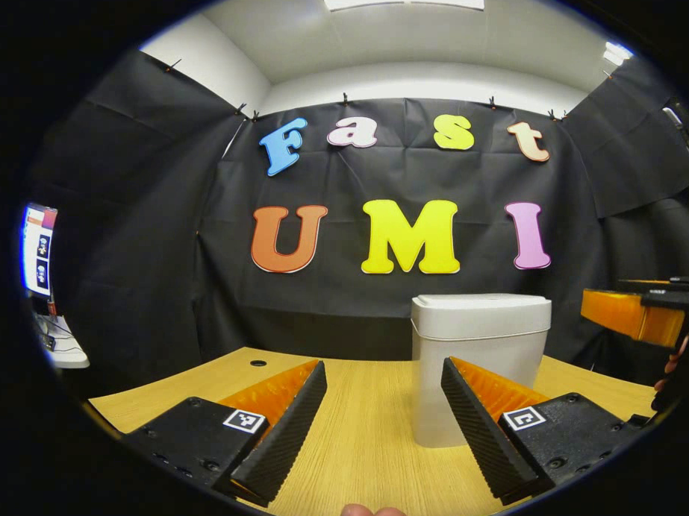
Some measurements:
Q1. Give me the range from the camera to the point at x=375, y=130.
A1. 0.906 meters

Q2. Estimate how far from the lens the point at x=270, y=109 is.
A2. 1.056 meters

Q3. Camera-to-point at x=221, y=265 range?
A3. 0.824 meters

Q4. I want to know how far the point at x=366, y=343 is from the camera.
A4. 0.726 meters

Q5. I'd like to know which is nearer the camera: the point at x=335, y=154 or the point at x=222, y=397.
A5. the point at x=222, y=397

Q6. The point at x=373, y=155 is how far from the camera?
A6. 0.883 meters

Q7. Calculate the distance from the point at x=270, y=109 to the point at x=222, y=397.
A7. 1.457 meters

